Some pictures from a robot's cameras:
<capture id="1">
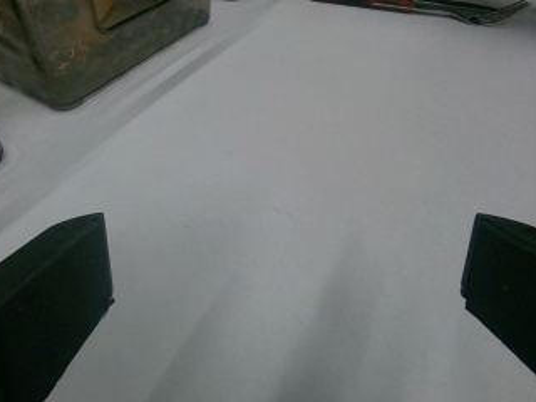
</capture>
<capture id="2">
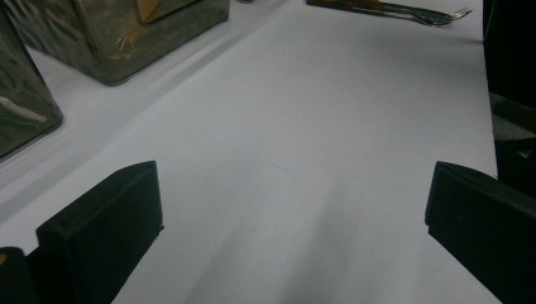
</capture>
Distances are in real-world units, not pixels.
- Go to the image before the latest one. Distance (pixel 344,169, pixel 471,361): 10.3 centimeters
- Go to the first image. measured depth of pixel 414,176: 20.3 centimeters
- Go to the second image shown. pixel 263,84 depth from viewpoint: 22.0 centimeters
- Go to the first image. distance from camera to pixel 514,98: 27.3 centimeters
